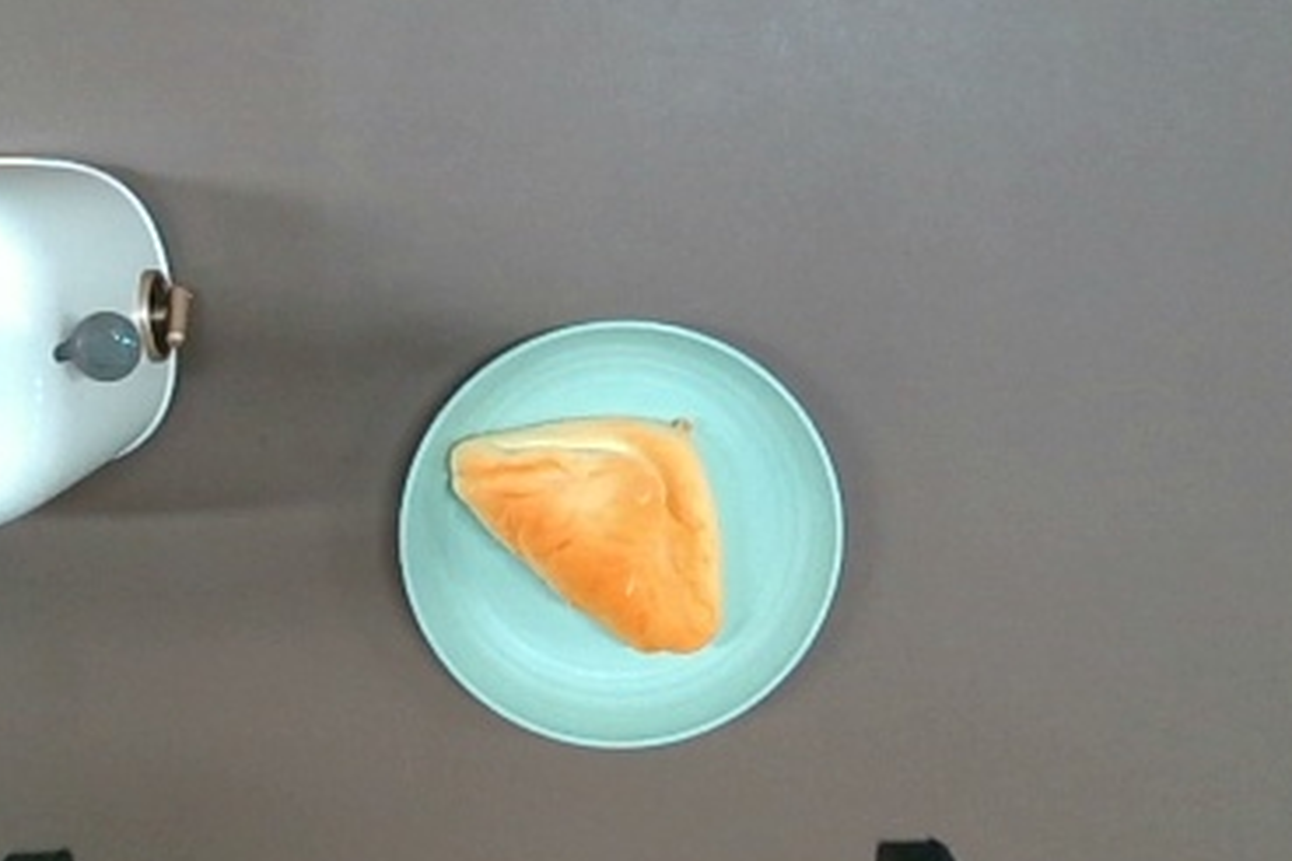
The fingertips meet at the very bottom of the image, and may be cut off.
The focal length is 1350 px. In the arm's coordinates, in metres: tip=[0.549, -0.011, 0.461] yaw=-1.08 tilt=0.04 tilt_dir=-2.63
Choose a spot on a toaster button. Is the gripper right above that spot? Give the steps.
Toaster button: pixel (99, 341)
Going straight down, the gripper lands at: (557, 320)
Gap right in the image ~ -0.155 m
Gap up in the image ~ 0.015 m
Image right, in the arm's axes = (cos(yaw), sin(yaw)) = (cos(-1.08), sin(-1.08)) = (0.471, -0.882)
Image up, in the arm's axes = (-sin(yaw), cos(yaw)) = (0.882, 0.471)
Move = gap right * image right + gap up * image up = -0.155 * (0.471, -0.882) + 0.015 * (0.882, 0.471) = (-0.060, 0.144) m
New position = tip + move = (0.549, -0.011) + (-0.060, 0.144) = (0.489, 0.133) m
Distance to move = sqrt((-0.060)**2 + 0.144**2) = 0.156 m
Lined up (within 0.02 m)? 0.156 >= 0.02, so no
